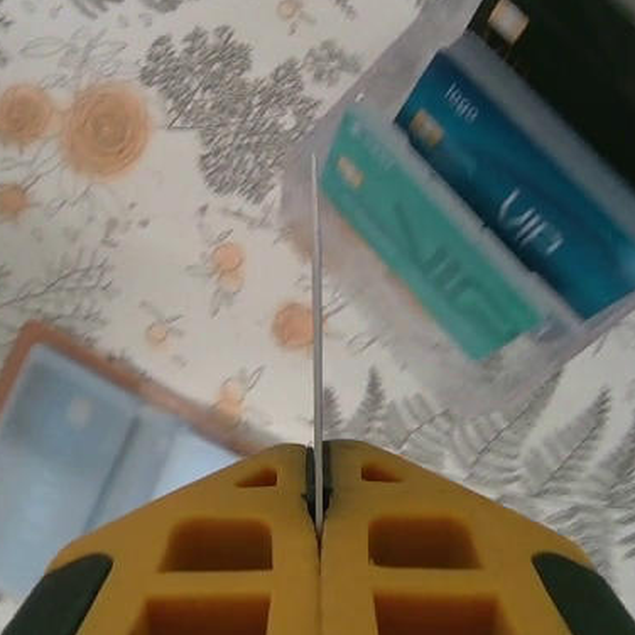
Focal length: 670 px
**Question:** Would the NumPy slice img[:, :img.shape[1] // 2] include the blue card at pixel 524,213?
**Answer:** no

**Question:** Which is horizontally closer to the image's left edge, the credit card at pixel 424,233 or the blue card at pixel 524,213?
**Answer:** the credit card

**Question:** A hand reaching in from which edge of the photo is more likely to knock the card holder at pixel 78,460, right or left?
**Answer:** left

